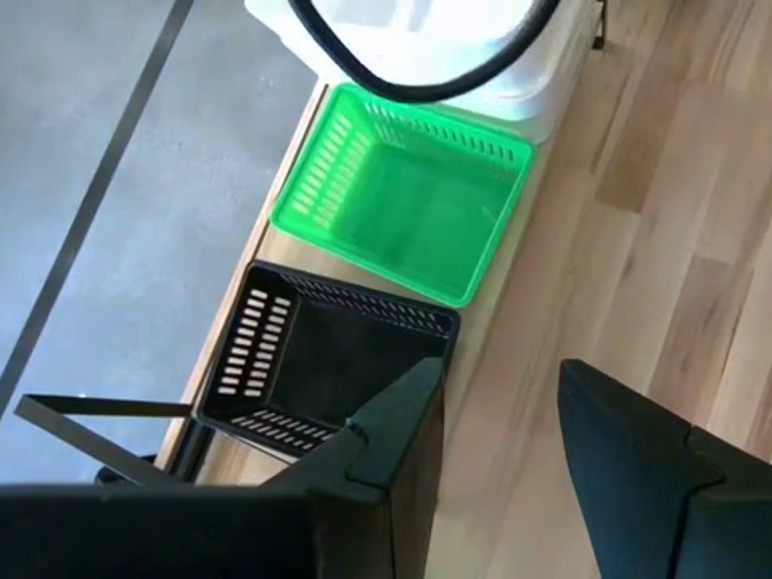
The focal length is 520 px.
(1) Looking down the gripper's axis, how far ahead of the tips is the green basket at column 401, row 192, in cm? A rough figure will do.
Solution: Estimated 32 cm.
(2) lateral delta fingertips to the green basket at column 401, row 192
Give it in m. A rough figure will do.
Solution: Should be 0.06 m left.
